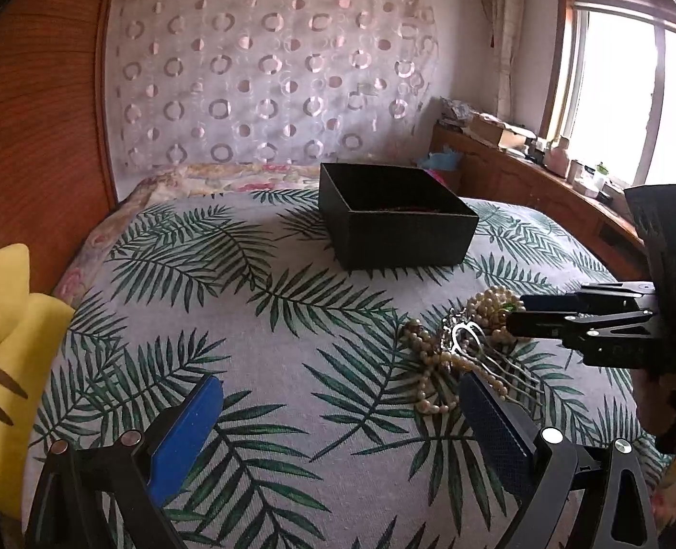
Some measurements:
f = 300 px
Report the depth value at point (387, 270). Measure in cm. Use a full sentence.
The depth of point (387, 270) is 26.1 cm.

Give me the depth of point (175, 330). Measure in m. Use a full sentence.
The range from the camera to point (175, 330) is 0.183 m.

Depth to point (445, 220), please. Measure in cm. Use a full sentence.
Measured from the camera, point (445, 220) is 24.1 cm away.

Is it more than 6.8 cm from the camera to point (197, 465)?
Yes

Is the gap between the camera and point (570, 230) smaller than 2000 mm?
Yes

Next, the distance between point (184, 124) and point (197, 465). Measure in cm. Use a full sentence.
distance from point (184, 124) to point (197, 465) is roughly 214.7 cm

